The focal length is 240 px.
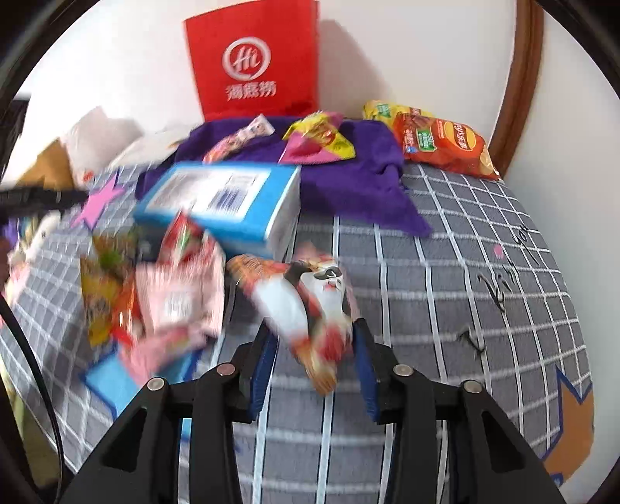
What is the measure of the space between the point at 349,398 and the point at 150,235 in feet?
0.758

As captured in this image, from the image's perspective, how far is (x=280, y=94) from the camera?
1.105 ft

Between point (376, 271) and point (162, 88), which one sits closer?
point (376, 271)

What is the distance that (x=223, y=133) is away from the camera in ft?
1.208

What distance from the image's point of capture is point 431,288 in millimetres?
195

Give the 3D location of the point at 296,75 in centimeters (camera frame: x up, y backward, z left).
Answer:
(31.6, -30.8, 3.0)

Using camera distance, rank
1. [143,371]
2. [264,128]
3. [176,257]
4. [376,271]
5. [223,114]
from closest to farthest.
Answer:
[143,371] < [176,257] < [376,271] < [264,128] < [223,114]

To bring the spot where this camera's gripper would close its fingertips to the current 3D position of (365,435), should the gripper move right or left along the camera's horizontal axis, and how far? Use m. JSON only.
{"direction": "right", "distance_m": 0.032}

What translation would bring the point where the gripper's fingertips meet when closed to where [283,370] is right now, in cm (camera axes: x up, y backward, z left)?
(-3.8, -2.5, 2.3)

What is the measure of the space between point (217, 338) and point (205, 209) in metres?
0.104

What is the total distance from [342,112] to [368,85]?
0.091 metres

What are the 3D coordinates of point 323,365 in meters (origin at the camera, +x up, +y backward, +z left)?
(-0.047, -0.104, -0.004)

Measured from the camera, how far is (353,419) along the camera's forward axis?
0.436ft

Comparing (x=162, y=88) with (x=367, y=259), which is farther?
(x=162, y=88)

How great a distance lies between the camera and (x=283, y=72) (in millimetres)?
303

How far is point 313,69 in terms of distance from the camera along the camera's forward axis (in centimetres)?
30.4

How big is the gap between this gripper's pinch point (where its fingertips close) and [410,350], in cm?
8.5

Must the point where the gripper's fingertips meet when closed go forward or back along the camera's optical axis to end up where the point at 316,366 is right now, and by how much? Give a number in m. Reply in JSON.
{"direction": "back", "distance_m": 0.025}

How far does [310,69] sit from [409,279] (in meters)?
0.365

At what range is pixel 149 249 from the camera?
222mm

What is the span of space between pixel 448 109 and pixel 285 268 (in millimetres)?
576

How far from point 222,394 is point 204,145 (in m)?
0.413

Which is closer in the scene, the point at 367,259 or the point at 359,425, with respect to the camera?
the point at 359,425

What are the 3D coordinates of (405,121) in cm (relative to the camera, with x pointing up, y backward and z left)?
(23.2, -31.8, -14.8)

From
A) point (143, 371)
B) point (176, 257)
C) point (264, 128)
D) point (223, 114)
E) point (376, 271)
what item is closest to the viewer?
point (143, 371)

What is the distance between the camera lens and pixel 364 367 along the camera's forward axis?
8.9 centimetres

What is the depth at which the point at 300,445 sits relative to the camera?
0.402ft
